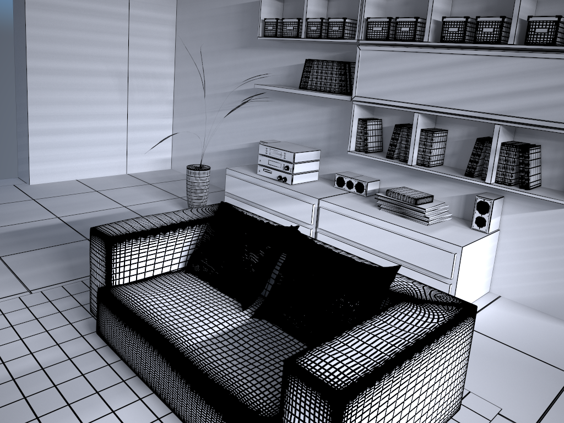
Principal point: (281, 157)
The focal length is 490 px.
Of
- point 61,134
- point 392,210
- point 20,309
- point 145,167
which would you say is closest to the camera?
point 20,309

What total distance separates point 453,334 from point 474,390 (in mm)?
686

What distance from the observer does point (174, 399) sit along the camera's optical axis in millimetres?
1851

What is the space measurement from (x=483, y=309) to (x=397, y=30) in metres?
1.93

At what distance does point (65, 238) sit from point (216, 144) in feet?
6.91

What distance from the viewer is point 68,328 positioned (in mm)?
2517

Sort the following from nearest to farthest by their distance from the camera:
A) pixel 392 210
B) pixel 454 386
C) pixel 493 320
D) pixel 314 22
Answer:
pixel 454 386 → pixel 493 320 → pixel 392 210 → pixel 314 22

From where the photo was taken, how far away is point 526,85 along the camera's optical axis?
2784mm

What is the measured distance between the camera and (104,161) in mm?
5515

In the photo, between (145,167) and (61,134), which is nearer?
(61,134)

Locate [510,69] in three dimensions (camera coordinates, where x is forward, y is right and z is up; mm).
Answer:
(2839, 1338, 514)

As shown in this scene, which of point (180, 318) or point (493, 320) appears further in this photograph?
point (493, 320)

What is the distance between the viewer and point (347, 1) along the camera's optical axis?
4.00m

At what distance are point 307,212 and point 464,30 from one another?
1.69 meters

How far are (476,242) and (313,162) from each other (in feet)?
5.01

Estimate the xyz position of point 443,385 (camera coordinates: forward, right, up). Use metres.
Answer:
(1.84, 0.61, -0.87)

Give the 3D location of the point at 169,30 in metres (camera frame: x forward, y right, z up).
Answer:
(5.76, -1.34, 1.51)

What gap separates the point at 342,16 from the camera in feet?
13.3

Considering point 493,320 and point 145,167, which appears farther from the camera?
point 145,167

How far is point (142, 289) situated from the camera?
7.77 ft

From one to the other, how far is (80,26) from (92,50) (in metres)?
0.26

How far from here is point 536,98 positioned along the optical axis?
275cm

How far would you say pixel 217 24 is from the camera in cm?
524
